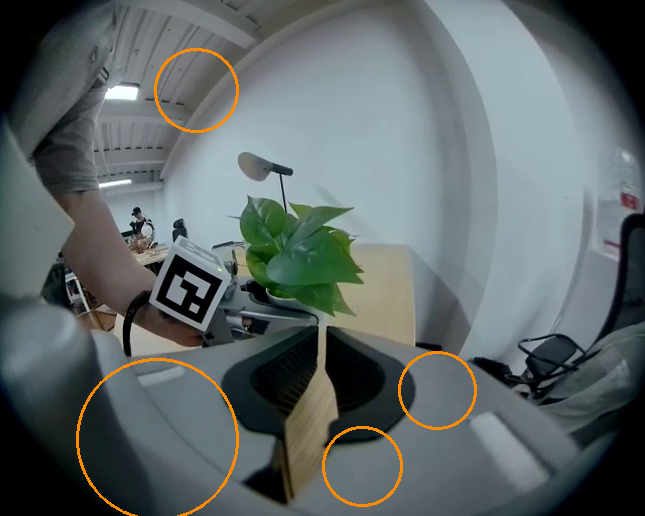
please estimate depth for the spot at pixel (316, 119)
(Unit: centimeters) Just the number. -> 73.2
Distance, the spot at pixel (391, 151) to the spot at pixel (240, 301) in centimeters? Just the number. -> 84.7
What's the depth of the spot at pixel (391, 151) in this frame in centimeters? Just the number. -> 62.5
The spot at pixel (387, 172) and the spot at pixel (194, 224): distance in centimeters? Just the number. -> 262.8
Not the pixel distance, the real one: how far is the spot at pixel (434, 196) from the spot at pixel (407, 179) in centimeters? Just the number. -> 15.0
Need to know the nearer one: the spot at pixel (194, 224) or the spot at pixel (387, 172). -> spot at pixel (387, 172)
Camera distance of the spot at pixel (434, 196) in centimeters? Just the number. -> 59.2
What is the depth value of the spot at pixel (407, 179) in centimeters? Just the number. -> 63.2
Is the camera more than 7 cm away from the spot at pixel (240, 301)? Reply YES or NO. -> YES
